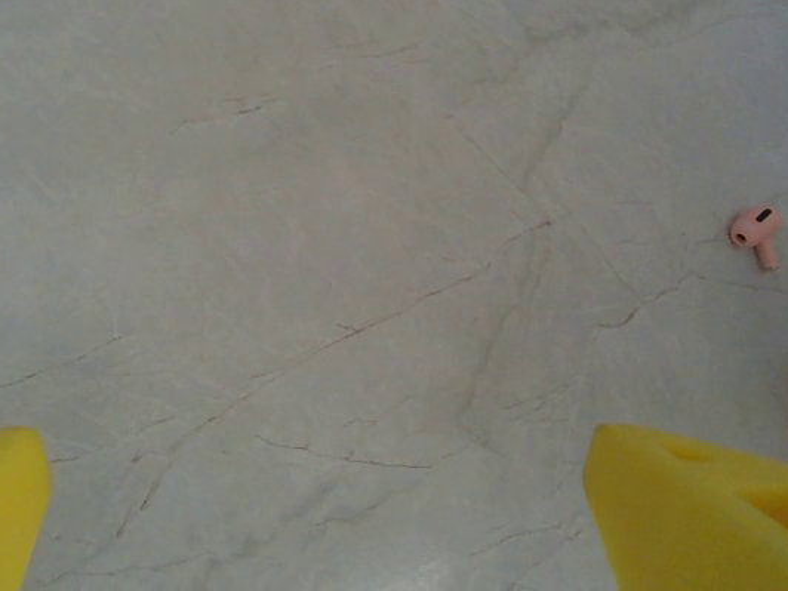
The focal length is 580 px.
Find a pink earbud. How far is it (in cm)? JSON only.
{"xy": [756, 228], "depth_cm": 26.6}
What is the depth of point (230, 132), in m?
0.19
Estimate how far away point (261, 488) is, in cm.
16.8
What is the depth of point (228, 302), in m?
0.17
